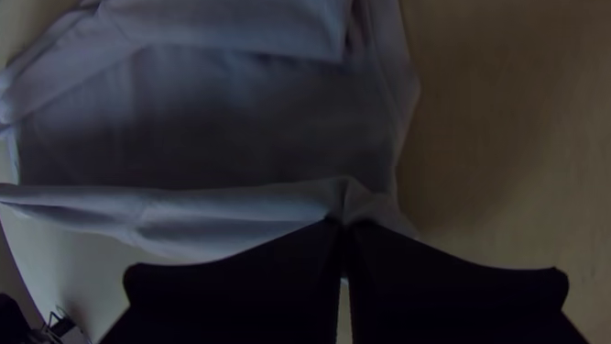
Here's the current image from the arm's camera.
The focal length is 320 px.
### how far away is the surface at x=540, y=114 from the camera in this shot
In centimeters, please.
Maybe 16.0 cm.

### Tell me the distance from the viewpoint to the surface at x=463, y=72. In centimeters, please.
About 16.9 cm.

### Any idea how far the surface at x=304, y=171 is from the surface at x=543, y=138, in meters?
Estimated: 0.160 m.

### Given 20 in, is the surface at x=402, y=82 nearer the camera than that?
yep

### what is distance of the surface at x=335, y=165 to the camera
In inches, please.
The depth is 7.3 in.

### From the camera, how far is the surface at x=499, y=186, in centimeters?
Close to 18.1 cm.

